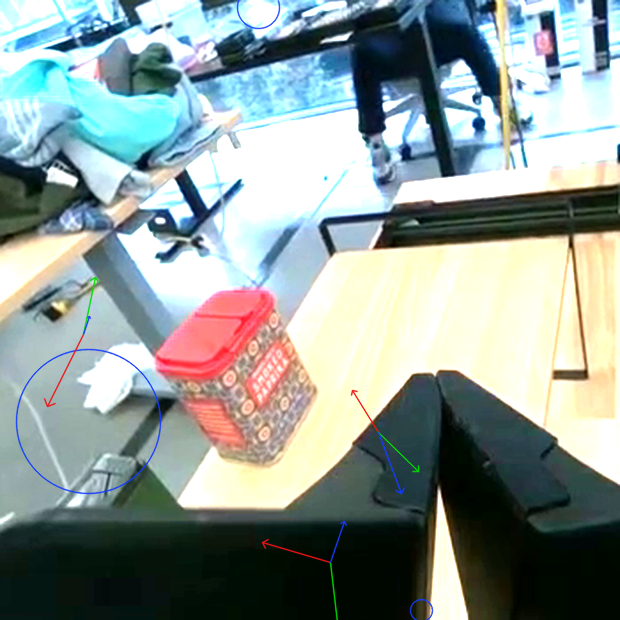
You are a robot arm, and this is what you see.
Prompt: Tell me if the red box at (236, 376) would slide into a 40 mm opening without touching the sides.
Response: No

